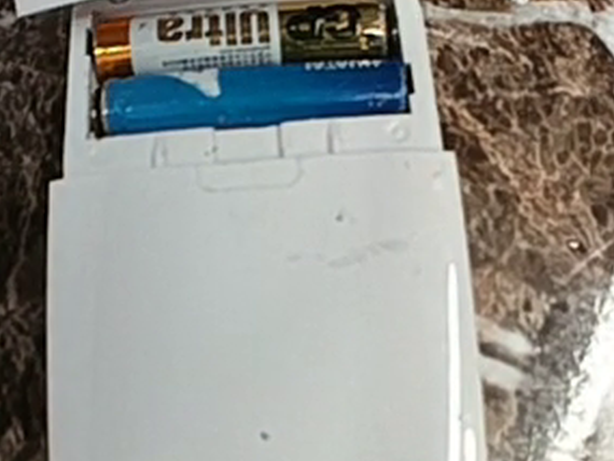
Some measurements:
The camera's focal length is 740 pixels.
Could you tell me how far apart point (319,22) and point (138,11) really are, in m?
They're about 0.026 meters apart.
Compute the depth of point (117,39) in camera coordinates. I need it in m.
0.103 meters.
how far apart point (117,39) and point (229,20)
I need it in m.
Around 0.016 meters.
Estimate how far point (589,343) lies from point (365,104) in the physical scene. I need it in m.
Around 0.051 meters, point to point.
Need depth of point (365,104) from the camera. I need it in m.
Close to 0.100 meters.
